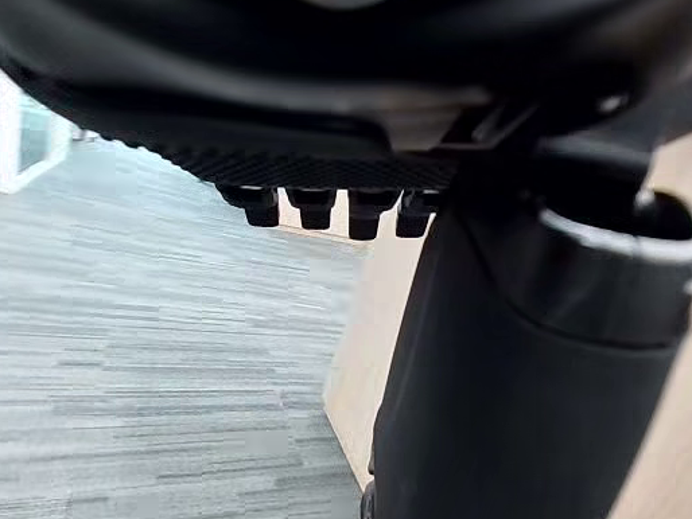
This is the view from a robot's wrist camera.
Okay, the point at (x=385, y=514) versus the point at (x=3, y=317): which one's closer to the camera? Format: JSON
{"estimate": "point at (x=385, y=514)"}
How far is the point at (x=302, y=500) from me, looking through this camera? (in millimeters) Format: JSON
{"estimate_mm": 869}
Where along the depth axis is the point at (x=115, y=309), counting from the camera? (in millimeters) Format: JSON
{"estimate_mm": 1376}
How do the point at (x=287, y=418) and the point at (x=104, y=23) compare, which is closer to the camera? Format: JSON
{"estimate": "point at (x=104, y=23)"}
Estimate the distance between the camera and the point at (x=240, y=494). (in millimeters) Format: JSON
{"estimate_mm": 842}
Between the point at (x=3, y=317) and the point at (x=240, y=494), how far is it? (in millimeters) Format: JSON
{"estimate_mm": 899}
